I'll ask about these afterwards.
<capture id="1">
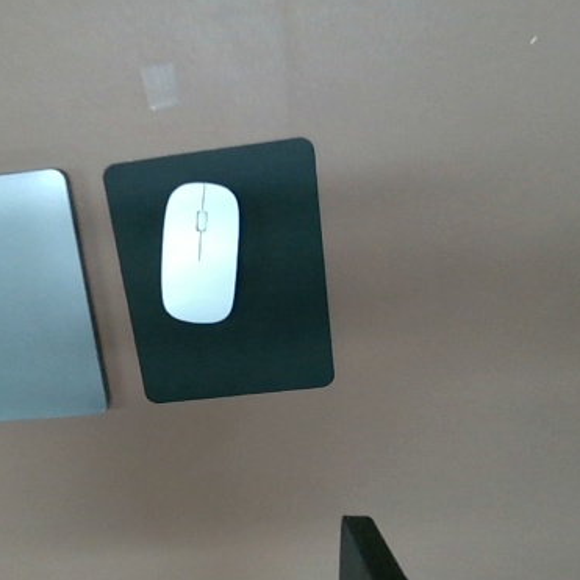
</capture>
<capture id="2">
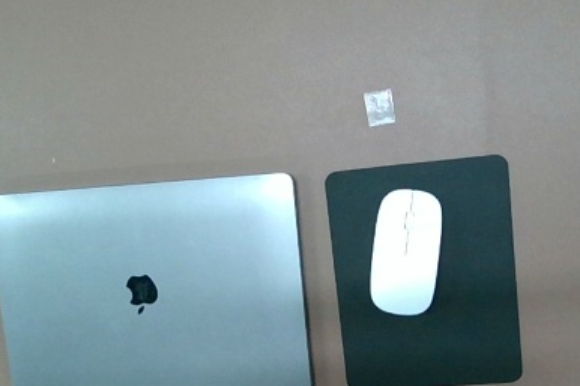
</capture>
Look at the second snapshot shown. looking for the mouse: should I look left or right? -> right
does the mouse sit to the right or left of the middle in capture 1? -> left
